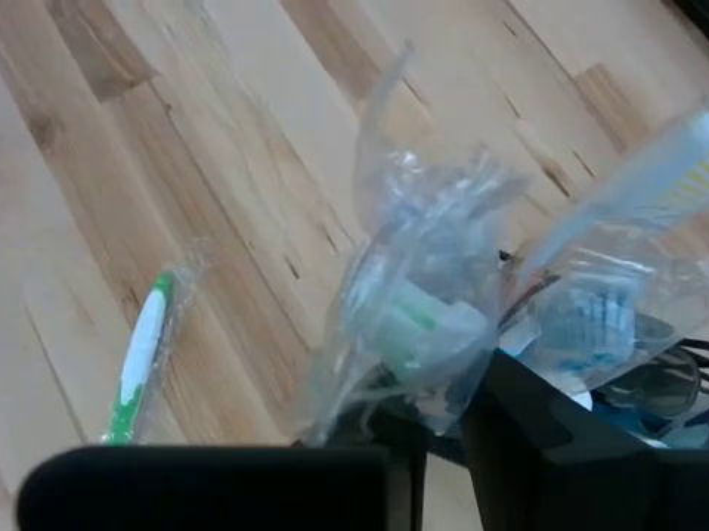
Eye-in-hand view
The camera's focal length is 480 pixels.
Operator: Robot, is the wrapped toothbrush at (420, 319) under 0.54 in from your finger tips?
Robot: No
